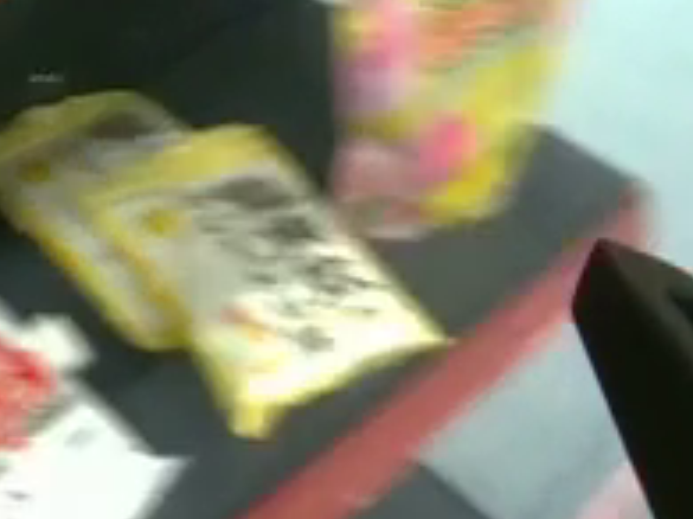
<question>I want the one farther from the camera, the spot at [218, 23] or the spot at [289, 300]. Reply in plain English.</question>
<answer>The farther one is the spot at [218, 23].</answer>
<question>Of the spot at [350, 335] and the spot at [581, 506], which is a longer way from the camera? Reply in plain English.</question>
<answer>The spot at [581, 506] is the farther one.</answer>
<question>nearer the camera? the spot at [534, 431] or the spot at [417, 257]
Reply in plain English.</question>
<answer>The spot at [417, 257], I think.</answer>
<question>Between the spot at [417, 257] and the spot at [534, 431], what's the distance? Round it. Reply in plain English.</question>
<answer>It comes to 65 cm.</answer>
